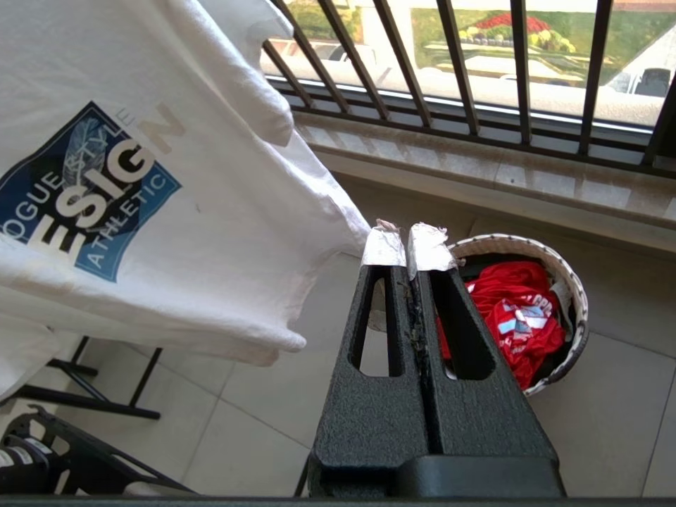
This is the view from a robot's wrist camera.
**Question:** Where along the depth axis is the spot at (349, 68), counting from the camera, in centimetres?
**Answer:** approximately 121.3 centimetres

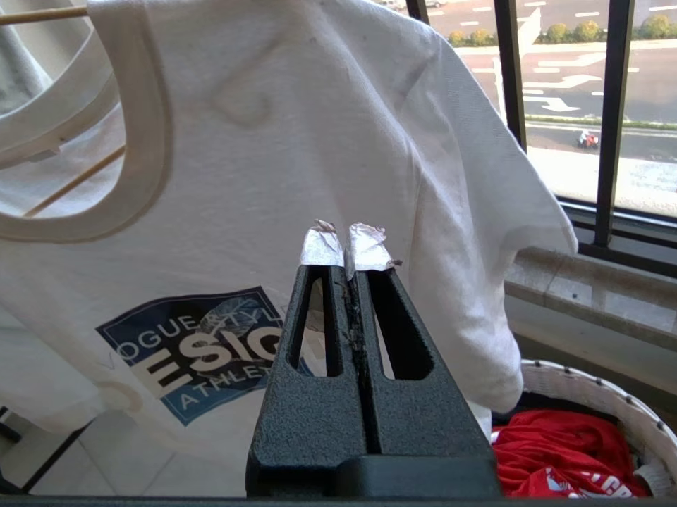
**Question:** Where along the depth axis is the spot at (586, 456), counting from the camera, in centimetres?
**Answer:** approximately 59.7 centimetres

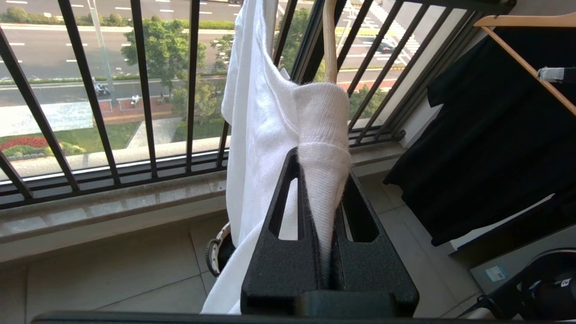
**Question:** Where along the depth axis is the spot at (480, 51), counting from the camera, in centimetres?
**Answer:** approximately 77.3 centimetres

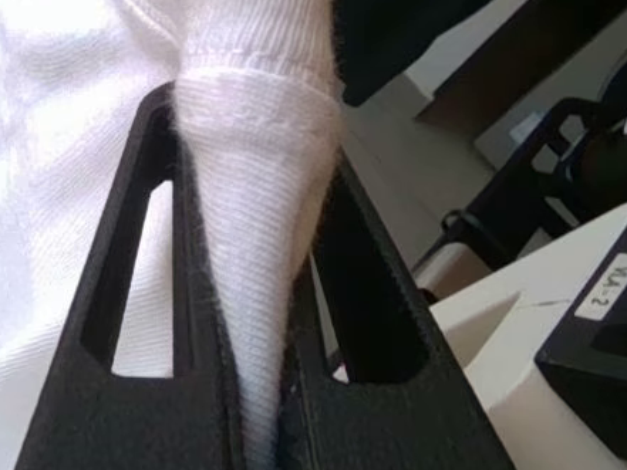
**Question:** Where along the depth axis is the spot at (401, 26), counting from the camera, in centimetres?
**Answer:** approximately 109.5 centimetres

